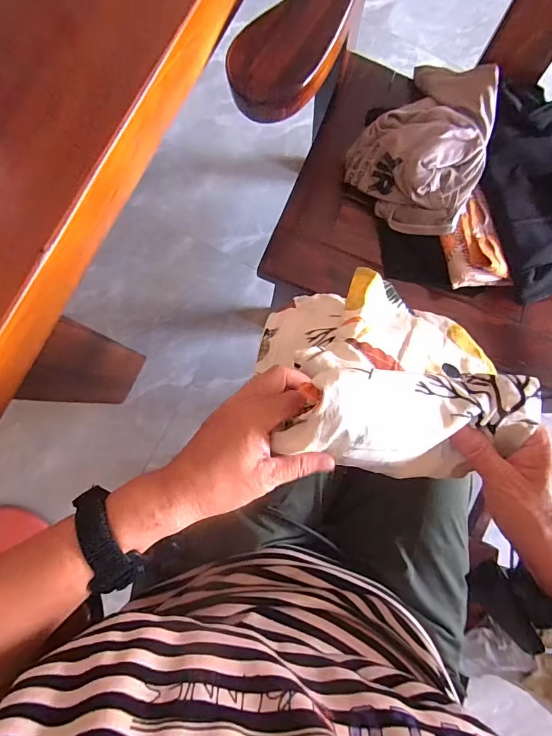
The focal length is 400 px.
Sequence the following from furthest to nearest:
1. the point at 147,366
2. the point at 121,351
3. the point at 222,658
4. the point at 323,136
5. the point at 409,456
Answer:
1. the point at 147,366
2. the point at 121,351
3. the point at 323,136
4. the point at 409,456
5. the point at 222,658

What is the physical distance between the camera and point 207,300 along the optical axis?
3.306 feet

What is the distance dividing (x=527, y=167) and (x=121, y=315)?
2.850ft

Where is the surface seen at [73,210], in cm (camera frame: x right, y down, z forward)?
(-16.0, -12.5, 31.8)

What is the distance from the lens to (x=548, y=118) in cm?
59.2

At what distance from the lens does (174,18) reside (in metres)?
0.34

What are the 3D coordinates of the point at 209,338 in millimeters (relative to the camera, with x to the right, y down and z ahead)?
(-168, -74, 1016)

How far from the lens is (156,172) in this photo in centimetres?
100.7

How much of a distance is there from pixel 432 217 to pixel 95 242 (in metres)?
0.46

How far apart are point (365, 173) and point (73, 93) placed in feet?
1.36

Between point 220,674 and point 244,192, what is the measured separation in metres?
1.08

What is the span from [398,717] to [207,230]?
1.04 metres

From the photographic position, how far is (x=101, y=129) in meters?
0.32

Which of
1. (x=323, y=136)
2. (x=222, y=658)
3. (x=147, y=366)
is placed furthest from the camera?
(x=147, y=366)

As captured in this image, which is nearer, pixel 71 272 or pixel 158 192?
pixel 71 272

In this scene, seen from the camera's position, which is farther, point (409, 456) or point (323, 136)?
point (323, 136)

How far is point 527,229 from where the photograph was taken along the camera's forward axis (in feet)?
1.86

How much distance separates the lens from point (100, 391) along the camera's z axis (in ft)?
2.67

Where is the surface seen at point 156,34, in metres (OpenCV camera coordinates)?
(-0.100, -0.280, 0.338)

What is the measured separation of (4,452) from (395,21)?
61.74 inches

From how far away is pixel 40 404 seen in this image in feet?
3.06

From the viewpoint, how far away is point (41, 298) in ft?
1.06
